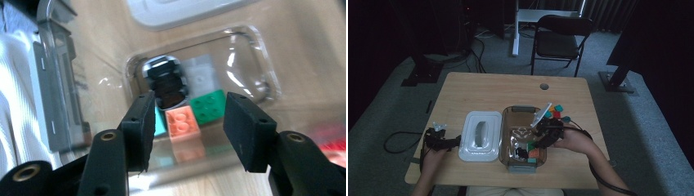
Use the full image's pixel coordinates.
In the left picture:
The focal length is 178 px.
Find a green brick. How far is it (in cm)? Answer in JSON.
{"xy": [209, 106], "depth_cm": 21.3}
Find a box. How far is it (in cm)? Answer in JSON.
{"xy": [261, 77], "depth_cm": 23.9}
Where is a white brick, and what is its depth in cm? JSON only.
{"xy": [200, 74], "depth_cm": 24.2}
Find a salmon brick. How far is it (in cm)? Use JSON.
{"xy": [184, 123], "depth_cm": 19.4}
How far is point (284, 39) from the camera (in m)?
0.24
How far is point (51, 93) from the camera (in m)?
0.14
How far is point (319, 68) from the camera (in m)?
0.24
